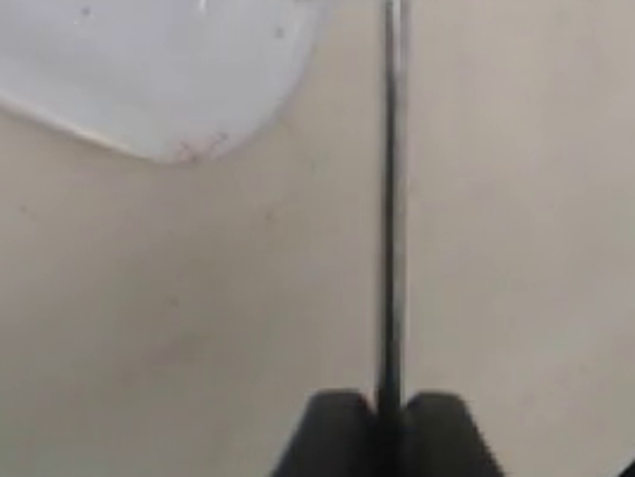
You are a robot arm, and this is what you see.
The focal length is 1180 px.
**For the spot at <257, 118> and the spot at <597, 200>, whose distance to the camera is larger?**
spot at <597, 200>

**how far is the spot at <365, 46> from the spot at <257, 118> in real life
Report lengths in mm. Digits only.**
38

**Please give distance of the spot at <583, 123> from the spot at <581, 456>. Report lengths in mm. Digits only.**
88

